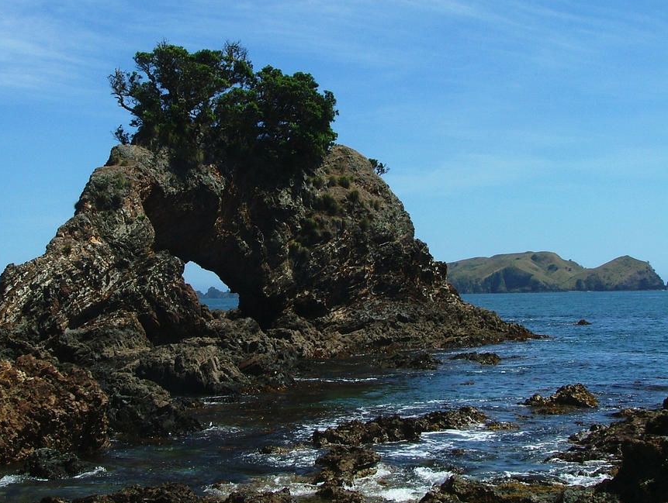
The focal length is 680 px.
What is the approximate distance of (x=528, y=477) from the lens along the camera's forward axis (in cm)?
1723

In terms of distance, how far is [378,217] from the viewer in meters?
60.2

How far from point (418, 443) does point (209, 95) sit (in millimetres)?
36747

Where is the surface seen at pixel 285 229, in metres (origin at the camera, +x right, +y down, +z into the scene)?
(-3.88, -1.75, 54.59)

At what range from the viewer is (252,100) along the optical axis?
176 ft

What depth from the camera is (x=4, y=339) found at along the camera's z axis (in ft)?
105

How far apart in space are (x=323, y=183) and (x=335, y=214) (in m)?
4.05

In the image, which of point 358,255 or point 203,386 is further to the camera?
point 358,255

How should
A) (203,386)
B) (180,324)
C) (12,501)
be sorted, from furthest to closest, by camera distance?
(180,324) > (203,386) > (12,501)

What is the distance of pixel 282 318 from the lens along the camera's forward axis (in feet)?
172

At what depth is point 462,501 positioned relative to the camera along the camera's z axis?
47.0 feet

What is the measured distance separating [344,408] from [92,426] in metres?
10.7

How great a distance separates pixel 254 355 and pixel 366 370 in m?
7.10

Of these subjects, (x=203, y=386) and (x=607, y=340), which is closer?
(x=203, y=386)

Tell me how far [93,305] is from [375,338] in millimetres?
21936

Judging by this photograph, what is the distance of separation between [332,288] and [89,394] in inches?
1386

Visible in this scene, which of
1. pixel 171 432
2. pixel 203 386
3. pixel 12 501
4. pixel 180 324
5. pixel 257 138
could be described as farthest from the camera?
pixel 257 138

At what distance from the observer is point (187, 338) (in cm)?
4373

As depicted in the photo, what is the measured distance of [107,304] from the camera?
40075 millimetres

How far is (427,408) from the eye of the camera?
2810cm

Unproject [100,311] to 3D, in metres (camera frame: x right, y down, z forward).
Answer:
(-13.76, 3.56, 39.89)

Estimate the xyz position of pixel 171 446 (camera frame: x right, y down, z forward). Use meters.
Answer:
(-5.18, 6.22, 21.54)

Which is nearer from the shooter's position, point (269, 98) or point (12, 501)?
point (12, 501)
